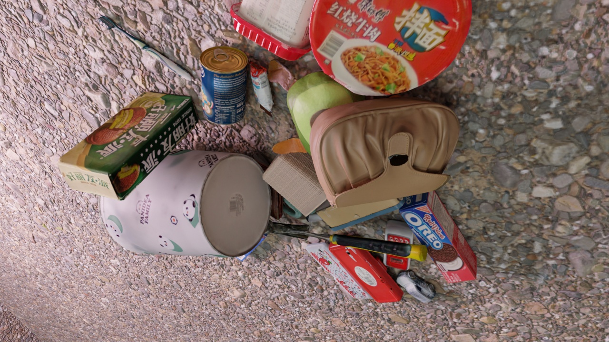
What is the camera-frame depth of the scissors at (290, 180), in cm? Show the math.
Opposite edges: (276, 156), (322, 204)
Real span parallel to the image plane ≈ 13.2 cm
Span in pixels = sqrt((322 - 276)^2 + (204 - 156)^2) = 66 px
Focal length ≈ 440 px
Depth = focal length * real span / span in pixels = 440 * 13.2 / 66 = 88.0 cm
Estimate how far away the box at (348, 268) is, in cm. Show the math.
Opposite edges: (306, 245), (401, 299)
Real span parallel to the image plane ≈ 24.3 cm
Span in pixels = sqrt((401 - 306)^2 + (299 - 245)^2) = 109 px
Depth = focal length * real span / span in pixels = 440 * 24.3 / 109 = 98.1 cm
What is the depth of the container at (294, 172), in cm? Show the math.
Opposite edges: (274, 145), (316, 209)
Real span parallel to the image plane ≈ 13.9 cm
Span in pixels = sqrt((316 - 274)^2 + (209 - 145)^2) = 77 px
Depth = focal length * real span / span in pixels = 440 * 13.9 / 77 = 79.4 cm
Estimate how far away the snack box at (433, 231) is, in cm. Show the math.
Opposite edges: (413, 195), (468, 280)
Real span parallel to the image plane ≈ 18.4 cm
Span in pixels = sqrt((468 - 413)^2 + (280 - 195)^2) = 101 px
Depth = focal length * real span / span in pixels = 440 * 18.4 / 101 = 80.2 cm
